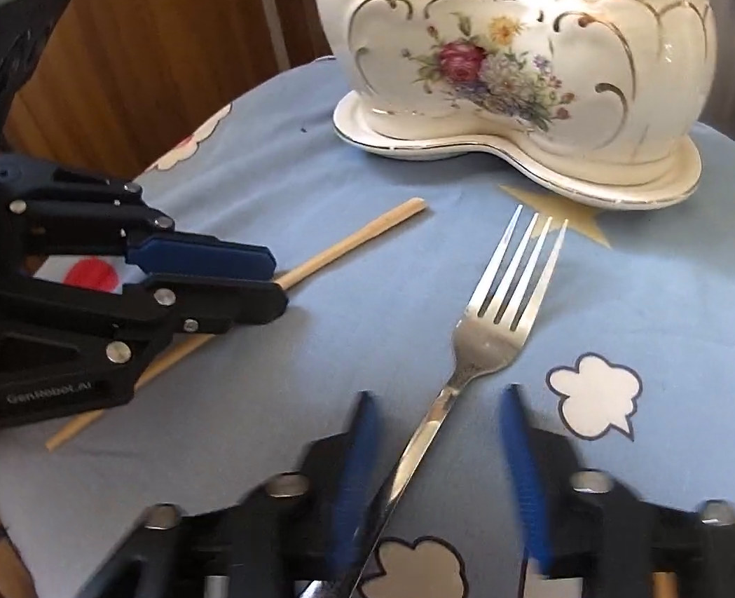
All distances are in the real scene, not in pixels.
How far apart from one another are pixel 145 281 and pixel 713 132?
0.953 ft

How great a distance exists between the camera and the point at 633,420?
0.359 feet

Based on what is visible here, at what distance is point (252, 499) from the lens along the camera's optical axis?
0.247 ft

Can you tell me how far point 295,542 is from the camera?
0.07 meters

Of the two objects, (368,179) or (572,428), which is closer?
(572,428)

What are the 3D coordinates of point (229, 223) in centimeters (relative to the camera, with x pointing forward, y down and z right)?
(20.1, -3.6, -6.8)

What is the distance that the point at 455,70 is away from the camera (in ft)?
0.48

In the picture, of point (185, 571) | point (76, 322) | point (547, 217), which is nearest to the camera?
point (185, 571)

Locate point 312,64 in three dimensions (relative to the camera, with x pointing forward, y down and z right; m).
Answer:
(0.301, -0.181, -0.050)

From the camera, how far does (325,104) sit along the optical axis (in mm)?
255

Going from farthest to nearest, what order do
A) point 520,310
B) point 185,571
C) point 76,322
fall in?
point 520,310
point 76,322
point 185,571

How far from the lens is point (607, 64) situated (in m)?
0.10

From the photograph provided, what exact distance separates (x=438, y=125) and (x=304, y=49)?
432 mm

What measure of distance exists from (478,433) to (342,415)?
0.04 metres

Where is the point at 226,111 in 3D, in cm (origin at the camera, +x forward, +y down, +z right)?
(28.2, -13.3, -10.7)

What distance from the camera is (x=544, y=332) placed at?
0.447 ft

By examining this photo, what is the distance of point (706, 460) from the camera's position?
9.3 cm

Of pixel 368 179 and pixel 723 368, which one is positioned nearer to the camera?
pixel 723 368

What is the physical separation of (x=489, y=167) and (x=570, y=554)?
0.562 ft

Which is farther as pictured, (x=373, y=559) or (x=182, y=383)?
(x=182, y=383)

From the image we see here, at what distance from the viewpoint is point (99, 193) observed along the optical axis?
0.15 meters

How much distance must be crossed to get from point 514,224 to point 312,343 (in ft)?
0.31

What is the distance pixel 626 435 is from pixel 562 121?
0.354 ft
